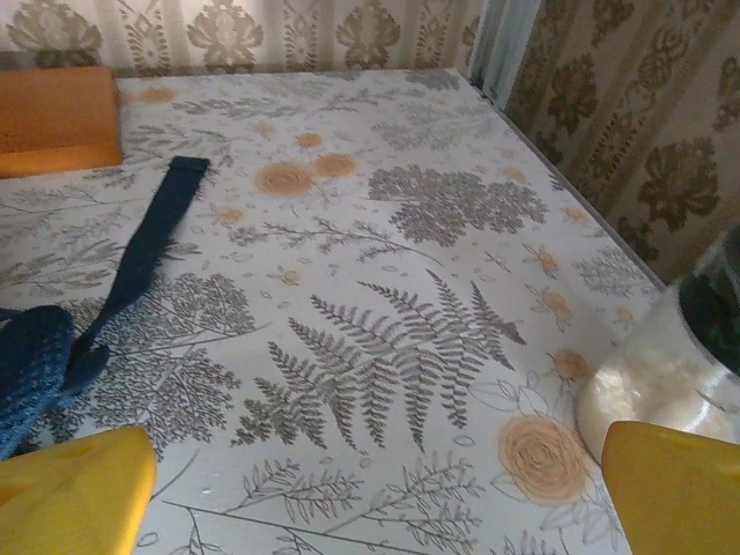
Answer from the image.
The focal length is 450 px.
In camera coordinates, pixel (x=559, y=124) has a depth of 44.7 centimetres.
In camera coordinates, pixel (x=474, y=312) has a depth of 25.8 centimetres.
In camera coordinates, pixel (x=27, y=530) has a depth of 6.2 centimetres.
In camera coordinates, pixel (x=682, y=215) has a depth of 33.4 centimetres.
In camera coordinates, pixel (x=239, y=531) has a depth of 17.2 centimetres.
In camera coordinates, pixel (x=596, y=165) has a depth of 40.8 centimetres.
